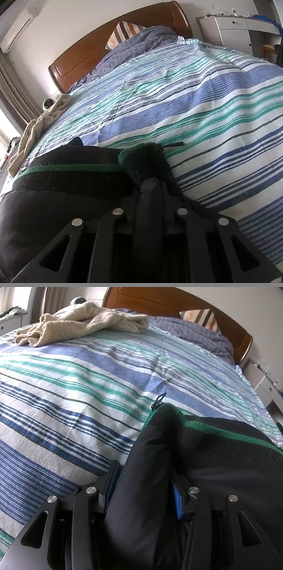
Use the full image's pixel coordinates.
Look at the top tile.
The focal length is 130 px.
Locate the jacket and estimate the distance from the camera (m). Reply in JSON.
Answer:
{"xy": [65, 196], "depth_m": 0.110}

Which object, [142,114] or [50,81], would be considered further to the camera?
[50,81]

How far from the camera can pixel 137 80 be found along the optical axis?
1.404 feet

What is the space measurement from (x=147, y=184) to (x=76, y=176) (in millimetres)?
71

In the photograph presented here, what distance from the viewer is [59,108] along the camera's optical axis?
0.733m

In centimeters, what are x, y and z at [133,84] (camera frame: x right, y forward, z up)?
(-2.7, 39.6, 17.8)

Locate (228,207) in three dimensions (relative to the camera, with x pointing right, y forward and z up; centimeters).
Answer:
(6.3, 7.5, -4.7)

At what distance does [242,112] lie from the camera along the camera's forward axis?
12.0 centimetres

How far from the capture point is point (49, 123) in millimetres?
655

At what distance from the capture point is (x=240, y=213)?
6.6 cm

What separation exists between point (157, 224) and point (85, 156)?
0.115 meters

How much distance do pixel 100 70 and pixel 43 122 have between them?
0.822 m

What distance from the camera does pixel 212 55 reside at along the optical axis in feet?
0.909

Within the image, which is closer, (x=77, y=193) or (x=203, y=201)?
(x=203, y=201)

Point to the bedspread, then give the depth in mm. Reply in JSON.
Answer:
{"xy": [239, 122], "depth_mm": 116}

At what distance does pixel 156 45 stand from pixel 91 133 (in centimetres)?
105.5

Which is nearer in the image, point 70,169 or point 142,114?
point 70,169

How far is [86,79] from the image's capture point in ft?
4.454

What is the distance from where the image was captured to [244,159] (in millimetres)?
91
